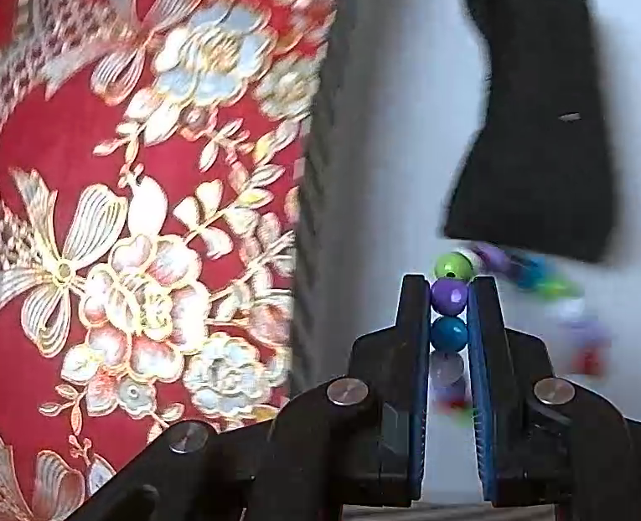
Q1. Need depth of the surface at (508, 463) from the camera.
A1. I'd estimate 7.0 cm.

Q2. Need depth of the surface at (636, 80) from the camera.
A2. I'd estimate 17.2 cm.

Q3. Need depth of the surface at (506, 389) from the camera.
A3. I'd estimate 8.3 cm.

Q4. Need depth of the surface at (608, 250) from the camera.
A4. I'd estimate 16.1 cm.

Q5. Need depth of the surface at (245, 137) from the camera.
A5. I'd estimate 18.9 cm.

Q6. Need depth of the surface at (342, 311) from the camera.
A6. I'd estimate 16.2 cm.

